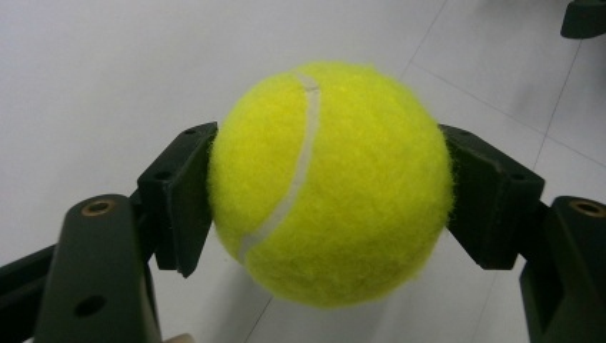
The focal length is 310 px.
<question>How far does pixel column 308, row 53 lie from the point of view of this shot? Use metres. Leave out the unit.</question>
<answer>0.192</answer>
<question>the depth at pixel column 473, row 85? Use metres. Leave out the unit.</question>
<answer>0.195</answer>
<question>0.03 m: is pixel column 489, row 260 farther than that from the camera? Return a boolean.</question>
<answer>True</answer>
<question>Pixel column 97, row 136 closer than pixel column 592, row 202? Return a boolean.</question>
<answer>False</answer>
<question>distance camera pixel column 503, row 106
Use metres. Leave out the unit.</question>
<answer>0.191</answer>
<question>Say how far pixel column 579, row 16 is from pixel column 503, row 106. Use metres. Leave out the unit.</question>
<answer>0.055</answer>
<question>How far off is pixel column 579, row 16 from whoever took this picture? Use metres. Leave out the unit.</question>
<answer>0.149</answer>
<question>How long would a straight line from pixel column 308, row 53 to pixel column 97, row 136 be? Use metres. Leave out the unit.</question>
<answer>0.127</answer>
